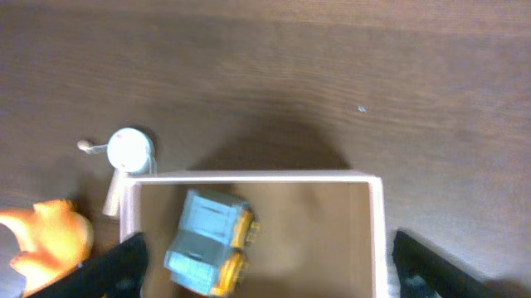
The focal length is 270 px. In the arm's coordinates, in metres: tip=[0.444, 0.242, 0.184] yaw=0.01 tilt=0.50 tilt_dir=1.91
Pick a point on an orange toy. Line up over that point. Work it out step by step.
Orange toy: pixel (52, 231)
Going straight down, the gripper lands at: (295, 189)
Offset right in the image ≈ -0.248 m
Offset up in the image ≈ -0.047 m
Image right, in the arm's axes = (cos(yaw), sin(yaw)) = (cos(0.01), sin(0.01)) = (1.000, 0.010)
Image up, in the arm's axes = (-sin(yaw), cos(yaw)) = (-0.010, 1.000)
Move = offset right * image right + offset up * image up = -0.248 * (1.000, 0.010) + (-0.047) * (-0.010, 1.000) = (-0.248, -0.049) m
Target = tip + move = (0.444, 0.242) + (-0.248, -0.049) = (0.196, 0.193) m
Distance to move = sqrt((-0.248)^2 + (-0.049)^2) = 0.253 m
Lined up before the move (within 0.02 m)? 0.253 >= 0.02, so no
